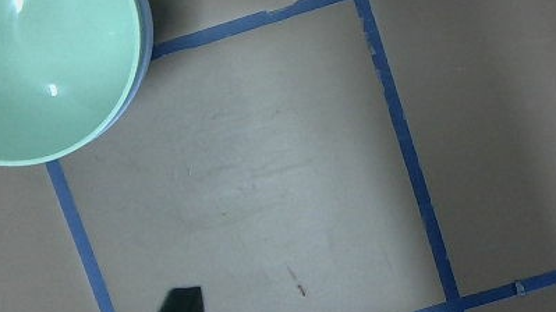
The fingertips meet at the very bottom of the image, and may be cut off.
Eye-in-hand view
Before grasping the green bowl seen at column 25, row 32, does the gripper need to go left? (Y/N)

Y

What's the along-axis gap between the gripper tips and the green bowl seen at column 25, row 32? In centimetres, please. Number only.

27.4

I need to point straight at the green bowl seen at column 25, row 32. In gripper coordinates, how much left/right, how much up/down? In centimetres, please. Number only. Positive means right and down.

-22.7, -4.9

